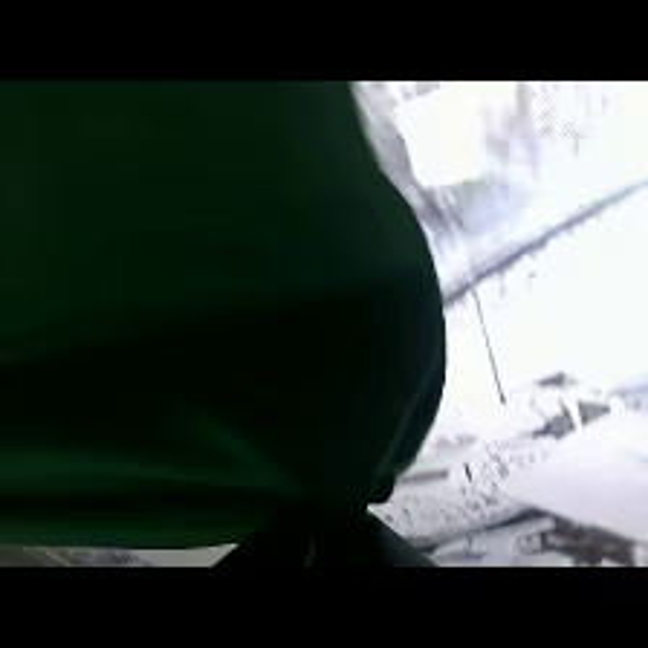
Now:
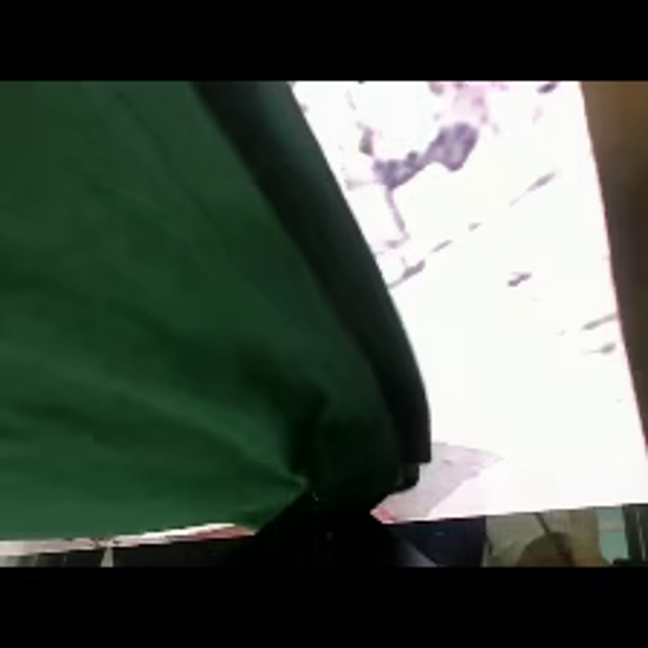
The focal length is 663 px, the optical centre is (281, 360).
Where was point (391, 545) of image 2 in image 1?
on the gripper
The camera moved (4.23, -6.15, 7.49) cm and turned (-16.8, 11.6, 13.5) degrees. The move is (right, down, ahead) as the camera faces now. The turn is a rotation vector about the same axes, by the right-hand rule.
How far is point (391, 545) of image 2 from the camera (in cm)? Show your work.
Same point in image 1: it moves with the camera, so can't triangulate
Depth ≈ 14.9 cm
